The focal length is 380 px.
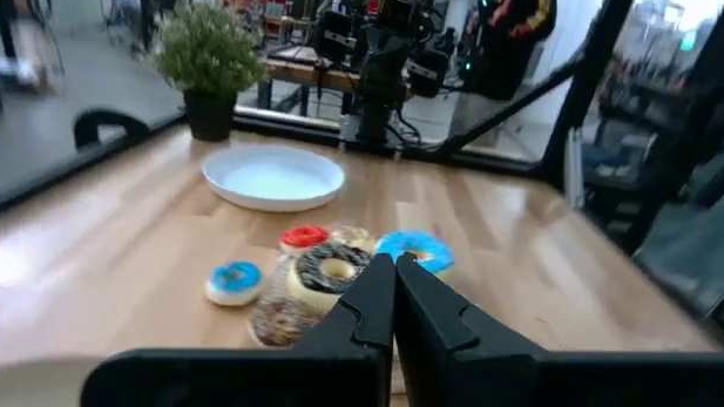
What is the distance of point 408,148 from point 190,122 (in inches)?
15.48

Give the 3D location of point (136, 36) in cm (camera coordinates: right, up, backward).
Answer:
(-227.8, 168.5, -383.6)

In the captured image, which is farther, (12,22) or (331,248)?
(12,22)

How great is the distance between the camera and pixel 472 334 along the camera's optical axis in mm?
62

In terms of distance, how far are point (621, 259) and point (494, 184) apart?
242 millimetres

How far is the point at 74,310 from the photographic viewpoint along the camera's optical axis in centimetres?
27.6

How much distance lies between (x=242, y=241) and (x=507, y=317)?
27.4cm

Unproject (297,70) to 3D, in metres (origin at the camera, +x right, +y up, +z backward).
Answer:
(-0.228, 0.468, -1.346)

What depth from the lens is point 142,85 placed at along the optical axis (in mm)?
3572

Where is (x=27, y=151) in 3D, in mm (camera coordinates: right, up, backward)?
(-1908, 295, -2155)

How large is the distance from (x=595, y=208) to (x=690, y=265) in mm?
333

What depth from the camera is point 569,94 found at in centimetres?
70.2

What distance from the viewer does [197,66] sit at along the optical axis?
1.872 ft

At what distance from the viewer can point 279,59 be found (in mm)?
1433

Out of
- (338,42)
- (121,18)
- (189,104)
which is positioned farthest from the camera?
(121,18)

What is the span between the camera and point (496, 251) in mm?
470

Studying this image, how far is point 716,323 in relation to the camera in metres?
0.39

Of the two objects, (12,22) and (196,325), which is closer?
(196,325)

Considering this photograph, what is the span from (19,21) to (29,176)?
364.4 centimetres

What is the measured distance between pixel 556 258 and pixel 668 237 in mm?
188

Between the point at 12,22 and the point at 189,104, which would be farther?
the point at 12,22

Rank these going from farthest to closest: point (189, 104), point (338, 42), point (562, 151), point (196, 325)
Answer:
point (562, 151) > point (189, 104) > point (338, 42) > point (196, 325)

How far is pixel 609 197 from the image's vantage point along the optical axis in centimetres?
76.3
